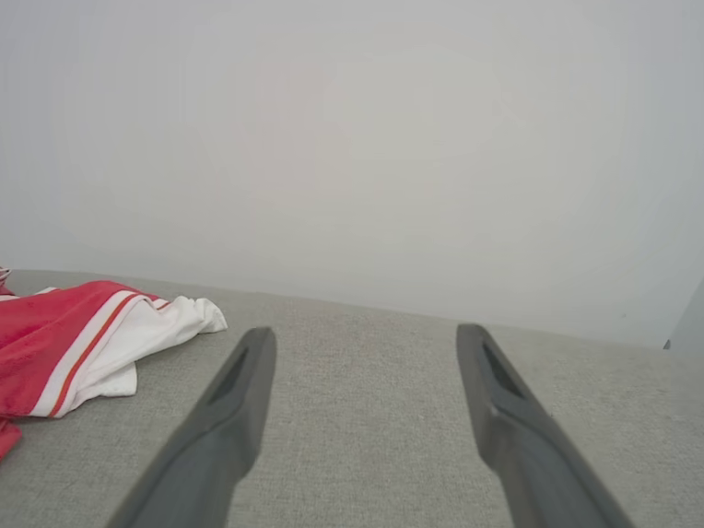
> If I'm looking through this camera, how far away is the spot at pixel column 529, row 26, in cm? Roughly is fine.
roughly 51cm
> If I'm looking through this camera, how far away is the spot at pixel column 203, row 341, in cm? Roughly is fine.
roughly 36cm
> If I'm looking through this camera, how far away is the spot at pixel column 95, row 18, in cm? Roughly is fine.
roughly 49cm
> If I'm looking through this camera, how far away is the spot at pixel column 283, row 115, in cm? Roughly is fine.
roughly 54cm
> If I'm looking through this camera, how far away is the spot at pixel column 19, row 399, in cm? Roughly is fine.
roughly 26cm
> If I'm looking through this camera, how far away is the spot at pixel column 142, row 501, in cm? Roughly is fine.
roughly 6cm
